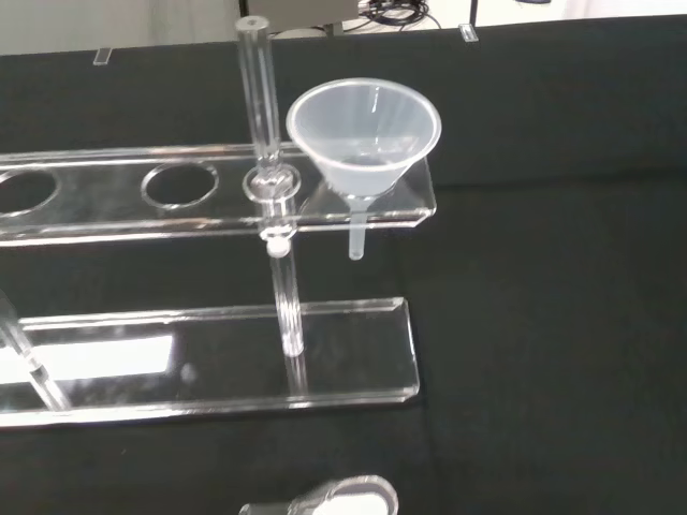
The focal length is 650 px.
(1) I'd like to know which is nearer the camera: point (25, 409) or point (297, 157).
Solution: Point (297, 157)
(2) Range to point (551, 75)?
Solution: ~33.0 in
(3) Let me know the depth of point (98, 472).
Solution: ~18.7 in
(4) Give me the range from the camera to point (38, 35).
Solution: ~56.5 in
(5) How far does the camera sit from point (396, 424)?
Solution: ~19.6 in
(6) What is the depth value of point (362, 370)?
Solution: ~20.8 in
(7) What is the distance between point (362, 370) and point (98, 472), measured point to point?
Solution: ~8.2 in
(8) I want to know how far point (25, 409) is from point (297, 157).
Solution: ~11.6 in
